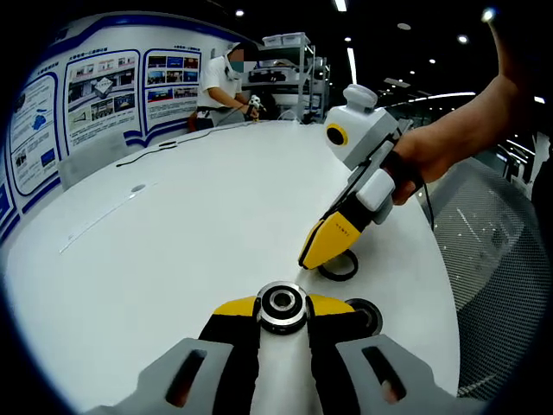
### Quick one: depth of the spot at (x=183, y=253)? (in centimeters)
18.7 cm

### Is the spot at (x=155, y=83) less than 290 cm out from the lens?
yes

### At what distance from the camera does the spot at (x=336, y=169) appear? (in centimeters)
42.8 cm

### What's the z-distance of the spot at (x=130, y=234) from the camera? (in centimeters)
20.4 cm

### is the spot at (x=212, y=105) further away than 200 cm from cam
no

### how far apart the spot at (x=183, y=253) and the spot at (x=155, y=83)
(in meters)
2.341 m

